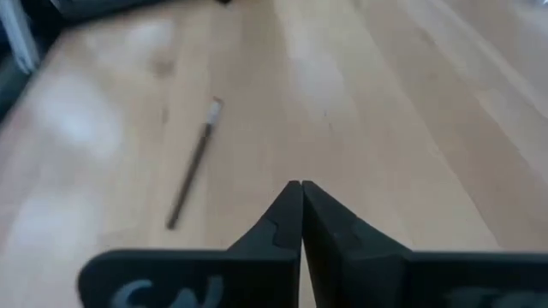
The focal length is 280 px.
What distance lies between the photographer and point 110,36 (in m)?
0.473

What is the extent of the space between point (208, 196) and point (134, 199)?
0.071 metres

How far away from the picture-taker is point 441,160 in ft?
0.710

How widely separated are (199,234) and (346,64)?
230 mm

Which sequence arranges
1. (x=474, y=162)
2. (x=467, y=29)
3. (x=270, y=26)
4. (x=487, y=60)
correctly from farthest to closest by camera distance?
(x=270, y=26) → (x=467, y=29) → (x=487, y=60) → (x=474, y=162)

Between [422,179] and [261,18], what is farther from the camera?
[261,18]

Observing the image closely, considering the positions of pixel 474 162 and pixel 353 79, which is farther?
pixel 353 79

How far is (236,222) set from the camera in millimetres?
219

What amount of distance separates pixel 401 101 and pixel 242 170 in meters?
0.160

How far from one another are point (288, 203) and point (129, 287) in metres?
0.055

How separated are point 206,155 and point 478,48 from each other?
0.966 ft

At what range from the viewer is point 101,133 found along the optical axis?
317 mm

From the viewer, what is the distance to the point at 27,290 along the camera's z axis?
21.8 cm

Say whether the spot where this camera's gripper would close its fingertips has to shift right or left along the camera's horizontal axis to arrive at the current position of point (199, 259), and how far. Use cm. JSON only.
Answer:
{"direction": "left", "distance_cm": 2.0}

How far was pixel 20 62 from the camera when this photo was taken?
1.323 ft

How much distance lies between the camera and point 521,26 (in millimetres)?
290

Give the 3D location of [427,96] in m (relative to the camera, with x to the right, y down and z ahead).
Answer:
(0.142, -0.053, 0.258)

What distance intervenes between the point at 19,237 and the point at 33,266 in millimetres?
42

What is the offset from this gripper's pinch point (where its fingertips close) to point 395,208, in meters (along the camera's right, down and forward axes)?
(0.076, 0.021, 0.092)

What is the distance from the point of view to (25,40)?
39.1cm

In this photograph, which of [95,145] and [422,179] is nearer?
[422,179]

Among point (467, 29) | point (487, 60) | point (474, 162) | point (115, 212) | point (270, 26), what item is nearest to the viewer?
point (474, 162)

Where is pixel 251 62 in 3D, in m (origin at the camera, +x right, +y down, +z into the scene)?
(-0.029, -0.113, 0.345)

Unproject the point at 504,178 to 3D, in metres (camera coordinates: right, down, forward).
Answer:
(0.165, 0.018, 0.199)

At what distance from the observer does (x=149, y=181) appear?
261 millimetres

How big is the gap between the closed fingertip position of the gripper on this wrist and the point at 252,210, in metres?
0.120

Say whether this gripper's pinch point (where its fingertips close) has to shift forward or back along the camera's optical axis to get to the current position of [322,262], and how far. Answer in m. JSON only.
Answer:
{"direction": "back", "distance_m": 0.034}
